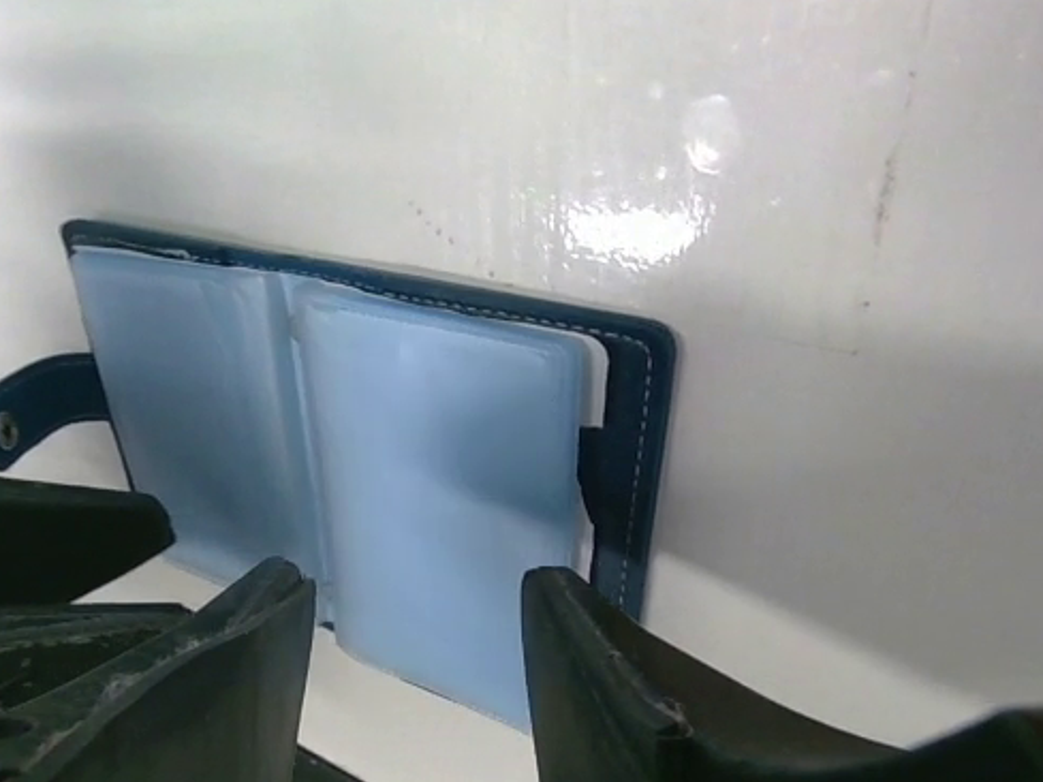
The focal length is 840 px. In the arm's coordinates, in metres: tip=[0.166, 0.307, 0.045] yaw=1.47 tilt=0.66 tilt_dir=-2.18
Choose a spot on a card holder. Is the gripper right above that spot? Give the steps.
Card holder: pixel (370, 426)
Where the gripper would land: (488, 511)
Offset right in the image ≈ -0.029 m
Offset up in the image ≈ 0.010 m
Image right, in the arm's axes = (cos(yaw), sin(yaw)) = (cos(1.47), sin(1.47)) = (0.101, 0.995)
Image up, in the arm's axes = (-sin(yaw), cos(yaw)) = (-0.995, 0.101)
Move = offset right × image right + offset up × image up = -0.029 × (0.101, 0.995) + 0.010 × (-0.995, 0.101) = (-0.013, -0.028) m
Goal = tip + move = (0.166, 0.307) + (-0.013, -0.028) = (0.153, 0.279) m
Length of the move = √((-0.013)² + (-0.028)²) = 0.031 m
Lined up (within 0.02 m)? 0.031 ≥ 0.02, so no
